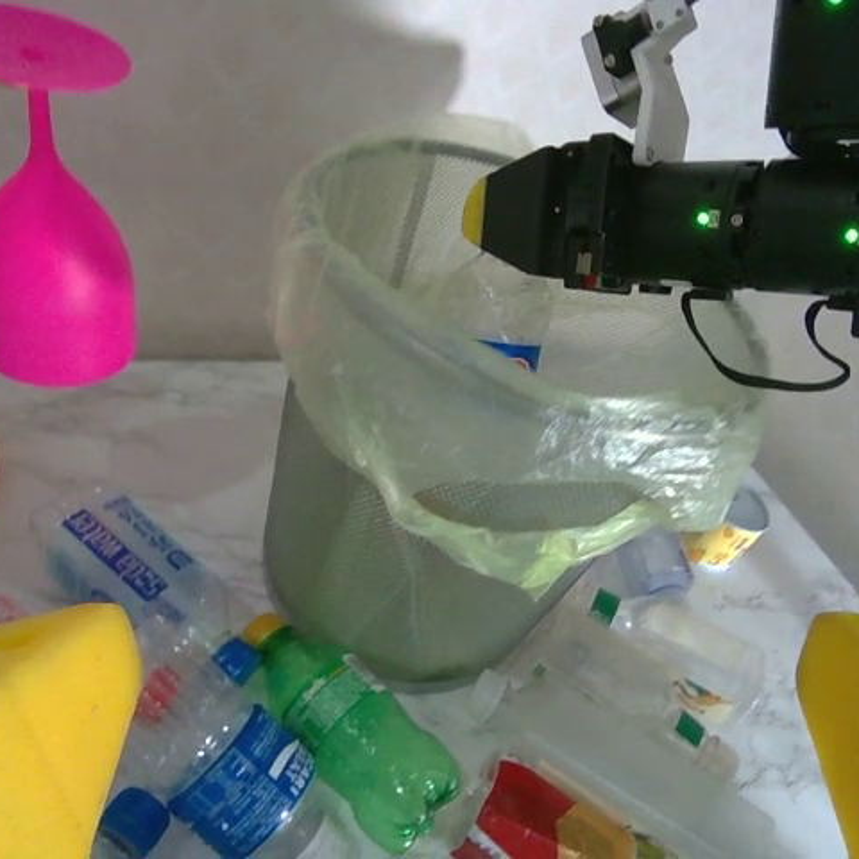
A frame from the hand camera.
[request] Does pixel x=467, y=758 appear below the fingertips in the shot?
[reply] Yep.
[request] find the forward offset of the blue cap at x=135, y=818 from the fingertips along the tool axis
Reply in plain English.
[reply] Around 12.7 cm to go.
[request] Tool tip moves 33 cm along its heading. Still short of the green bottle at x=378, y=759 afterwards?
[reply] nope
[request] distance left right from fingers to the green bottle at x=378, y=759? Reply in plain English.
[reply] 5.0 cm left or so.
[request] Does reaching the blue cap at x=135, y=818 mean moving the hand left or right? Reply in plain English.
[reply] Left, that's it.
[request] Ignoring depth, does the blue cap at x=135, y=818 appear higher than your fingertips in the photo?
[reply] Nope.
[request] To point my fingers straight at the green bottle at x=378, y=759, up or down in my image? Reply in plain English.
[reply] The answer is down.
